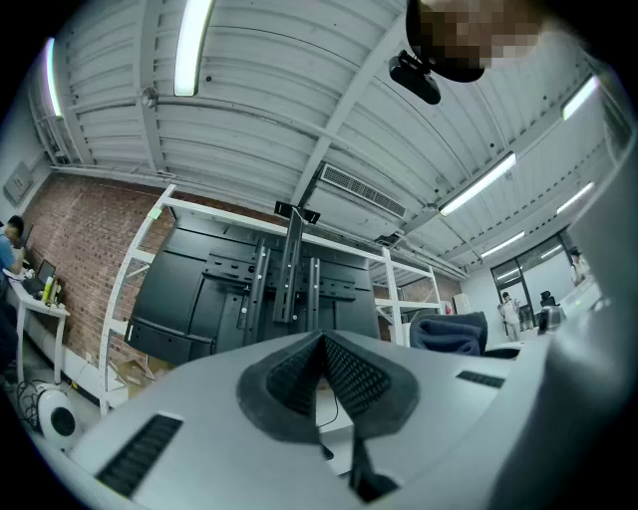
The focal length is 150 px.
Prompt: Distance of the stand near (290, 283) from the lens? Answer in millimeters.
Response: 592

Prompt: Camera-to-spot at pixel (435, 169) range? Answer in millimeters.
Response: 1445

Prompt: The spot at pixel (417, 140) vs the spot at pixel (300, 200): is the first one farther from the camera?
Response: Nope.

